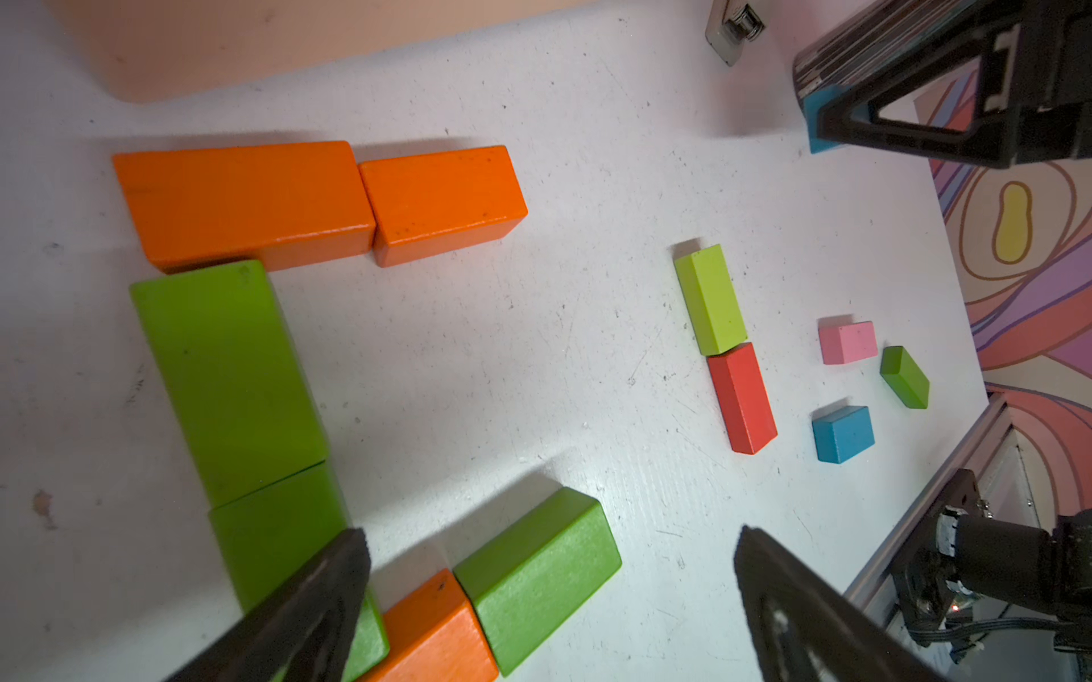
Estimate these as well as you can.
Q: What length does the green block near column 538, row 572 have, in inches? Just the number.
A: 2.3
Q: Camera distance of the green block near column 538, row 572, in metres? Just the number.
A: 0.141
